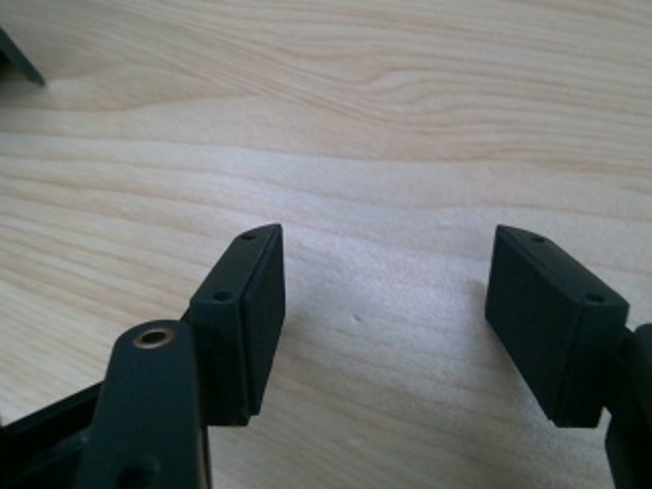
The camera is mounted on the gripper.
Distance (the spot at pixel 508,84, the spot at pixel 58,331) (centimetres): 15.1
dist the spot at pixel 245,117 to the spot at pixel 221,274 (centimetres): 8.1
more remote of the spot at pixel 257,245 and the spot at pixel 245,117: spot at pixel 245,117
